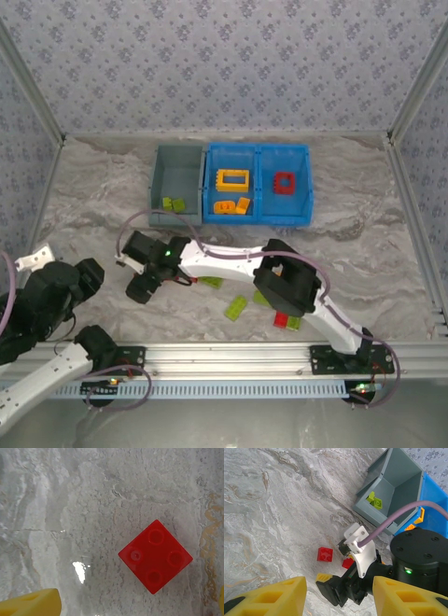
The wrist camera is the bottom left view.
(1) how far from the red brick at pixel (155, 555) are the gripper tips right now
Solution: Roughly 0.023 meters.
